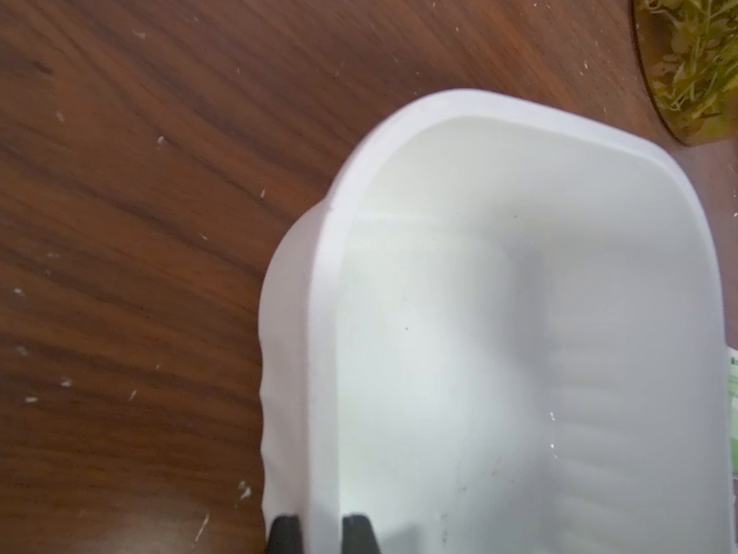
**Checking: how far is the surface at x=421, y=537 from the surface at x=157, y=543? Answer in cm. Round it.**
10 centimetres.

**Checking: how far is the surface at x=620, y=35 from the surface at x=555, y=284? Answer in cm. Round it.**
19 centimetres.

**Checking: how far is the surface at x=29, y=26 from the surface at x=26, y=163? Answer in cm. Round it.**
3 centimetres.

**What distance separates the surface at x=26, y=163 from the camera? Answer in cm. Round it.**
10 centimetres.

